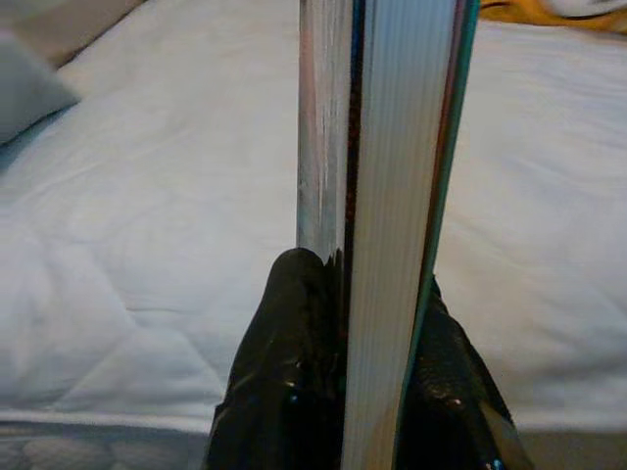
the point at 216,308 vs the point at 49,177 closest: the point at 216,308
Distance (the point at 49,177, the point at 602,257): 543 mm
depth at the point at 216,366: 300 mm
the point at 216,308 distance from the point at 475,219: 231 mm
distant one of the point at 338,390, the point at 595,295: the point at 595,295
